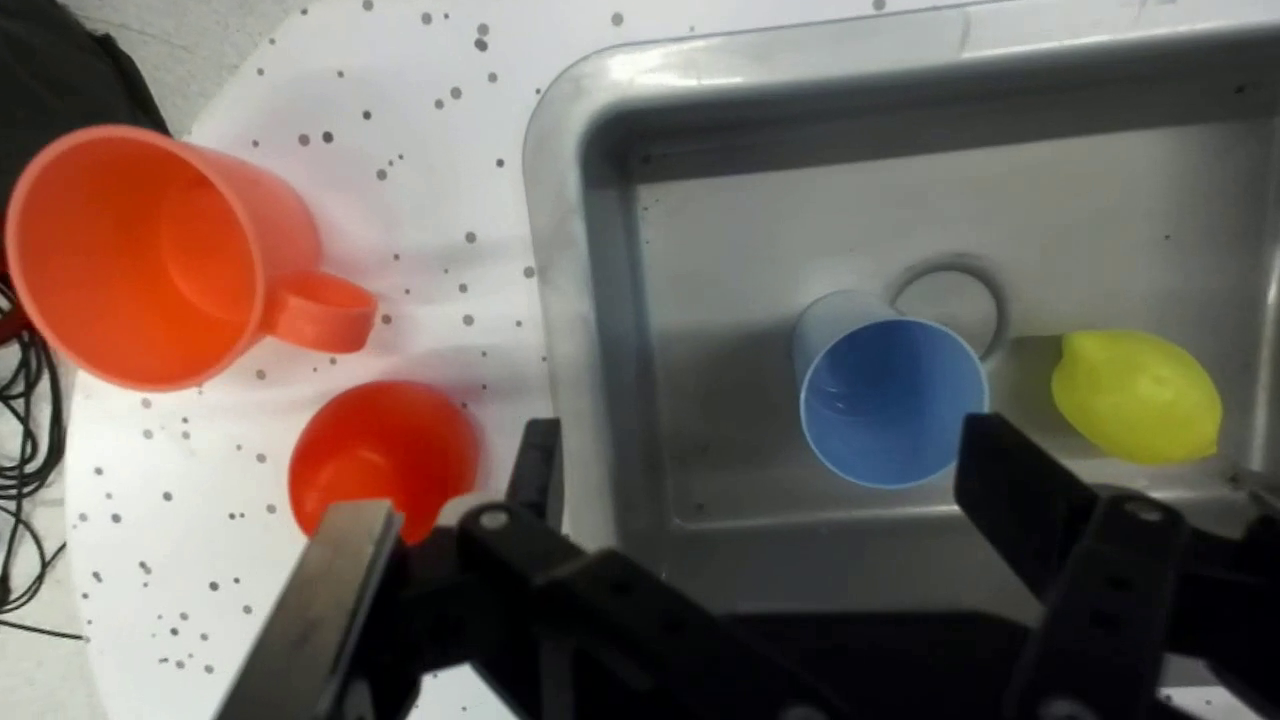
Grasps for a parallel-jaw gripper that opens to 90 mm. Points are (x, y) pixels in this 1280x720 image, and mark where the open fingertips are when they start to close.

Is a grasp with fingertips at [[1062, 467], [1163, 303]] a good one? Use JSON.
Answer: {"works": true}

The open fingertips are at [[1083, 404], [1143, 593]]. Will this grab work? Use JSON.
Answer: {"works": false, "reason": "finger_hits_object"}

